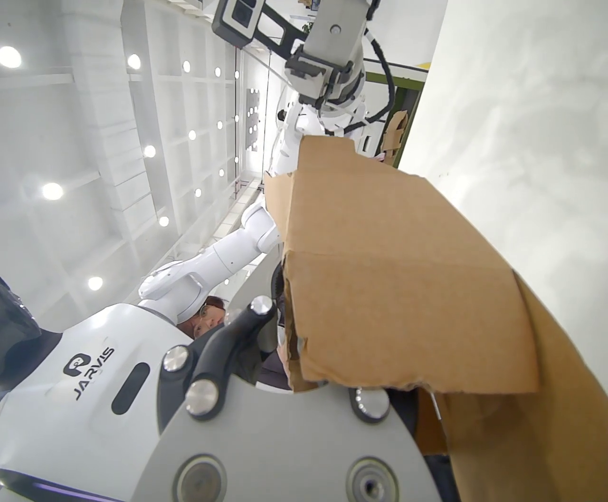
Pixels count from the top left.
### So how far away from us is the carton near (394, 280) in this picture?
I'd say 6.8 centimeters.

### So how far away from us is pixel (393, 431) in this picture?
I'd say 4.8 centimeters.

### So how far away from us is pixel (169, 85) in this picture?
I'd say 455.8 centimeters.

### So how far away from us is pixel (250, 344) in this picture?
I'd say 7.6 centimeters.

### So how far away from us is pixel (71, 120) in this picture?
I'd say 329.4 centimeters.

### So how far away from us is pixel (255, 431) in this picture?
I'd say 5.1 centimeters.

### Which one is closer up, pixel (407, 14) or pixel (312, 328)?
That's pixel (312, 328).

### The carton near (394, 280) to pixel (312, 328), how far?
That's roughly 3.0 centimeters.

